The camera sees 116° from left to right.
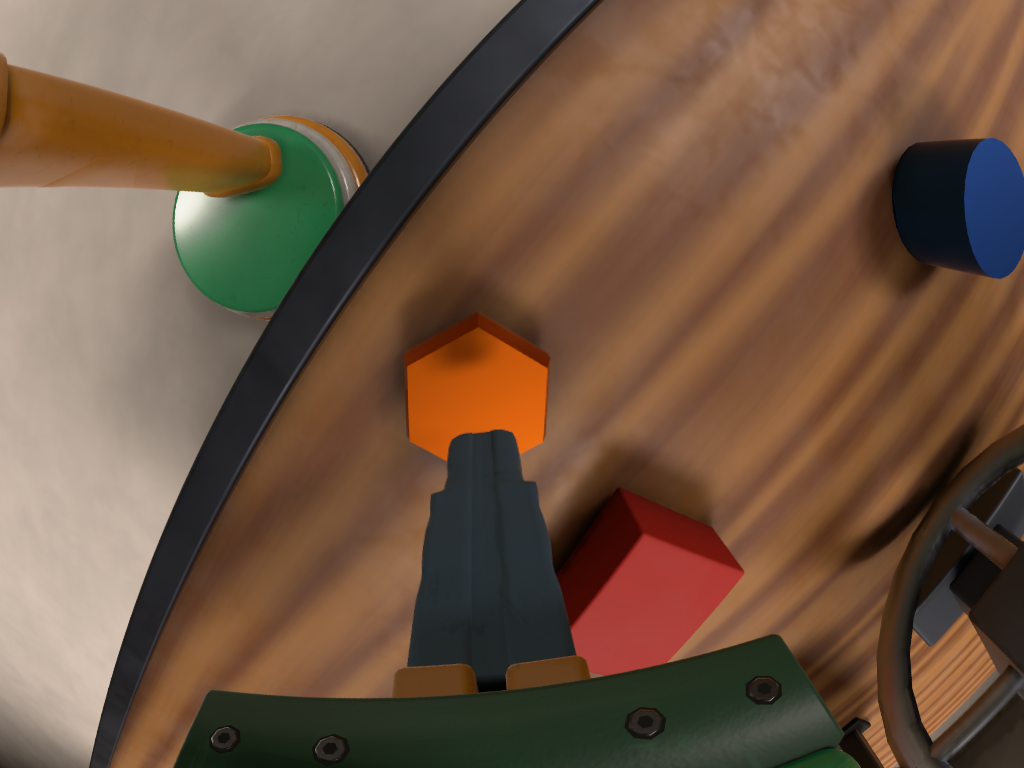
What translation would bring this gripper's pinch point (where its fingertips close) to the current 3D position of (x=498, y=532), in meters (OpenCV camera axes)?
(0.006, 0.009, -0.060)

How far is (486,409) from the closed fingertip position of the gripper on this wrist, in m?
0.040

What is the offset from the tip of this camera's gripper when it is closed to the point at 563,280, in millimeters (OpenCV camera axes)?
(32, -69, 53)

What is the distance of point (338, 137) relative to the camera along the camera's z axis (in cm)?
84.8

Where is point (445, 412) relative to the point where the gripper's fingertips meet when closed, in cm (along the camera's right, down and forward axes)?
(-1.8, -1.2, 3.6)

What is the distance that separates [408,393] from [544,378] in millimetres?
55

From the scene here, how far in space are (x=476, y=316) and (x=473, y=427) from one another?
0.045m

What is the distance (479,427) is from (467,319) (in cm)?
4.4

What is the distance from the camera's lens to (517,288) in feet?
0.720

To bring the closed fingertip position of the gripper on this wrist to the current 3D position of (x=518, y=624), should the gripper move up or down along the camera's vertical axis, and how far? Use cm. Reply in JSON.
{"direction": "down", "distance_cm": 1.7}

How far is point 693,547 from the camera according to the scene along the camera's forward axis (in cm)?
22.3

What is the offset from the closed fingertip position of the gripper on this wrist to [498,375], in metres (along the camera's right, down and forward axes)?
(0.004, -0.027, 0.033)

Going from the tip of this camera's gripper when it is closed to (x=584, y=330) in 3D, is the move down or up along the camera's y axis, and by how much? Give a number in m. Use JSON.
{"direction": "up", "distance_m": 0.048}

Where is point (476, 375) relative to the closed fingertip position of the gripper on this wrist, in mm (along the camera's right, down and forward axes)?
(-5, -27, 33)

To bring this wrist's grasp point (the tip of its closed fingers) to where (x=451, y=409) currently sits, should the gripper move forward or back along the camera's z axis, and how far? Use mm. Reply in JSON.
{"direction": "forward", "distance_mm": 36}

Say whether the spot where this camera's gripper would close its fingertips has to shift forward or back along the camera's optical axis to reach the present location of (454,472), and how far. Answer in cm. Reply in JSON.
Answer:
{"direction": "back", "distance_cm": 2.9}

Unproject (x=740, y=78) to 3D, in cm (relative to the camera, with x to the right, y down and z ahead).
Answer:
(10.9, -14.6, 19.4)

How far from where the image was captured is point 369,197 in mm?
188

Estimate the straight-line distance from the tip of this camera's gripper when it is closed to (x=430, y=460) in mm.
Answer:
82

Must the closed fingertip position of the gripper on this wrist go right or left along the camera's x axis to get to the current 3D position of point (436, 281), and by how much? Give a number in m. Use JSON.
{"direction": "left", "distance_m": 0.024}
